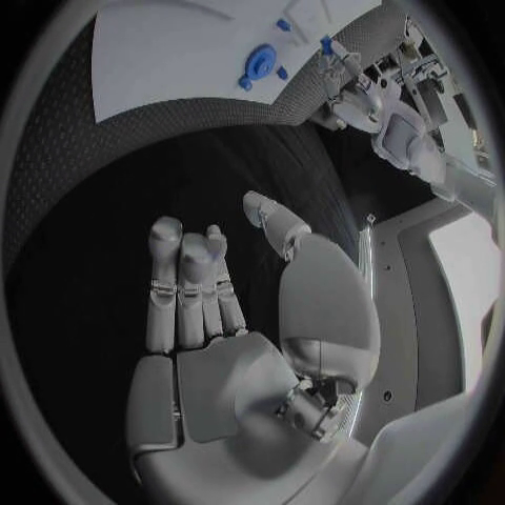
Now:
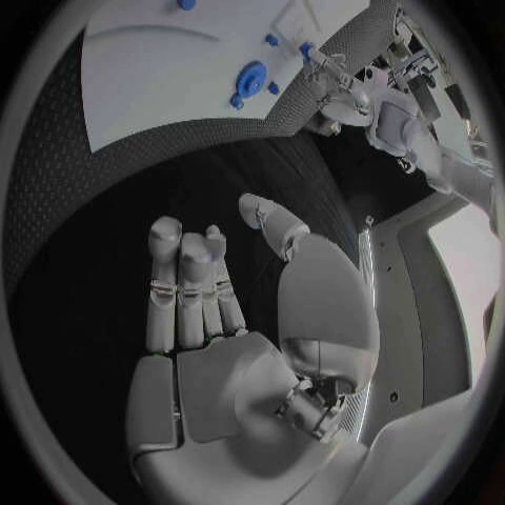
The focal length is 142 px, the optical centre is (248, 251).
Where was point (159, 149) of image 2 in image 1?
[164, 125]
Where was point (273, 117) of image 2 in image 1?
[279, 103]
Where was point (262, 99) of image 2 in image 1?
[271, 83]
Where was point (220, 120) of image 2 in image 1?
[227, 101]
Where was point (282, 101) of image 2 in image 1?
[290, 88]
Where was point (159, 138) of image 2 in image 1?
[165, 113]
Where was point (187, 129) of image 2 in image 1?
[194, 107]
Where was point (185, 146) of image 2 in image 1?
[191, 125]
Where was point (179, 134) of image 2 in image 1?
[185, 111]
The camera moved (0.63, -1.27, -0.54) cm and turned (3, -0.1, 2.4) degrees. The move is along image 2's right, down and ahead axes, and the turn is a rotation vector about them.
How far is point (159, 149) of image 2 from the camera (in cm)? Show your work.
In image 1: (164, 125)
Lens distortion: too large to triangulate
Depth by eye ≈ 18.4 cm
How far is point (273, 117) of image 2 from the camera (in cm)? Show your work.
In image 1: (279, 103)
Lens distortion: too large to triangulate
Depth by eye ≈ 37.0 cm
